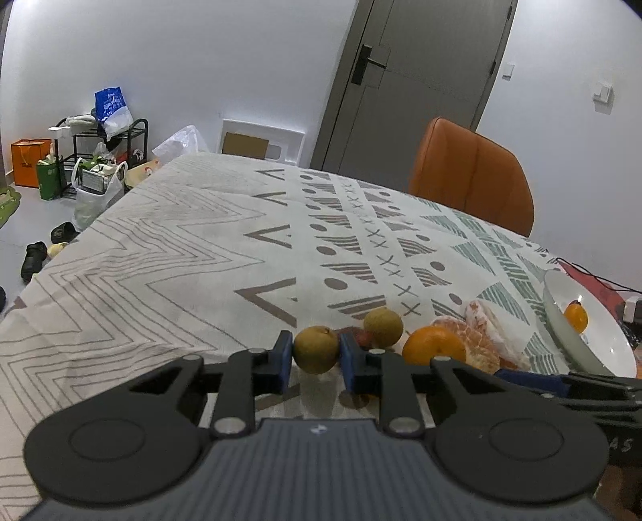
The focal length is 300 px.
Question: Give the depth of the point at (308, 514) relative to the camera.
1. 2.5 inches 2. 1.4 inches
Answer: 2. 1.4 inches

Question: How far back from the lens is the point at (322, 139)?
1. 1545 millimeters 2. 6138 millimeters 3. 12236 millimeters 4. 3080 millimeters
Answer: 1. 1545 millimeters

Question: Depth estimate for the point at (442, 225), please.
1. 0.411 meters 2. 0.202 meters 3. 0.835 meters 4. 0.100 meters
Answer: 1. 0.411 meters

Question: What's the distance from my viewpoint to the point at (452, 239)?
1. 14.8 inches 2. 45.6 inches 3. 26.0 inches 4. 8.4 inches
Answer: 1. 14.8 inches

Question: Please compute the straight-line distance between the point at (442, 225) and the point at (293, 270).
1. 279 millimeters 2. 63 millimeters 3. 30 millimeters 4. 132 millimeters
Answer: 1. 279 millimeters

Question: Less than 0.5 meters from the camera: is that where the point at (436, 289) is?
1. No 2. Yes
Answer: 2. Yes

